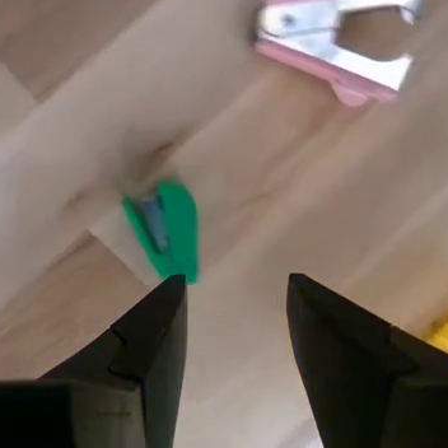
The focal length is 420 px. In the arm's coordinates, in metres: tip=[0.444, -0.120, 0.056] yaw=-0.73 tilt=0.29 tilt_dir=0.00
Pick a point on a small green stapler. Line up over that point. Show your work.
Small green stapler: pixel (164, 229)
Spot straight below the gripper: (198, 241)
Offset right in the picture ≈ -0.014 m
Offset up in the picture ≈ 0.008 m
Picture right, in the arm's axes = (cos(yaw), sin(yaw)) = (cos(-0.73), sin(-0.73)) = (0.745, -0.667)
Picture up, in the arm's axes = (-sin(yaw), cos(yaw)) = (0.667, 0.745)
Move = offset right · picture right + offset up · picture up = -0.014 · (0.745, -0.667) + 0.008 · (0.667, 0.745) = (-0.005, 0.015) m
Target = tip + move = (0.444, -0.120) + (-0.005, 0.015) = (0.439, -0.105) m
Distance to move = √((-0.005)² + 0.015²) = 0.016 m
Lined up to begin with (within 0.02 m)? 0.016 < 0.02, so yes
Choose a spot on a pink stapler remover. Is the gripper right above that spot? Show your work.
Pink stapler remover: pixel (336, 40)
Spot straight below the gripper: (198, 241)
Offset right in the picture ≈ 0.048 m
Offset up in the picture ≈ 0.075 m
Picture right, in the arm's axes = (cos(yaw), sin(yaw)) = (cos(-0.73), sin(-0.73)) = (0.745, -0.667)
Picture up, in the arm's axes = (-sin(yaw), cos(yaw)) = (0.667, 0.745)
Move = offset right · picture right + offset up · picture up = 0.048 · (0.745, -0.667) + 0.075 · (0.667, 0.745) = (0.086, 0.024) m
Target = tip + move = (0.444, -0.120) + (0.086, 0.024) = (0.530, -0.096) m
Distance to move = √(0.086² + 0.024²) = 0.089 m
Lined up (within 0.02 m)? 0.089 ≥ 0.02, so no
